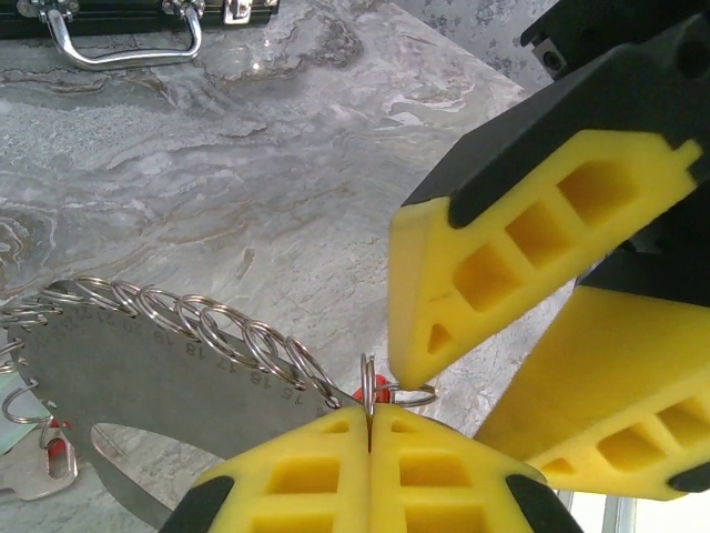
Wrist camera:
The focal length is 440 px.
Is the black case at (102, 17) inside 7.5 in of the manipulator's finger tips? no
